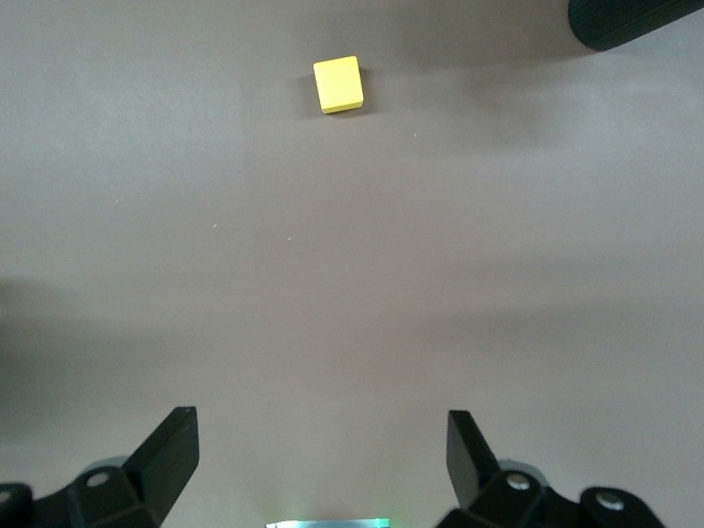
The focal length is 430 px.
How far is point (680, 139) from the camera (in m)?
0.546
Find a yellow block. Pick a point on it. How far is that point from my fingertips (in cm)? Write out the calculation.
Where the fingertips would meet: pixel (326, 420), depth ~ 16.4 cm
Yellow block: pixel (338, 85), depth ~ 47.9 cm
Ahead = object depth - fingertip depth = 47.9 - 16.4 = 31.5 cm
Right of the fingertips ~ -0.8 cm
Down from the fingertips ~ -26.4 cm
Straight-line distance = sqrt(ahead**2 + right**2 + down**2) = sqrt(31.5**2 + (-0.8)**2 + (-26.4)**2) = 41.1 cm
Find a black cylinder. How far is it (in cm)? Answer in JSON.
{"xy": [639, 21], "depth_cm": 42.8}
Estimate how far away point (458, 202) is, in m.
0.560
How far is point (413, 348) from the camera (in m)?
0.605
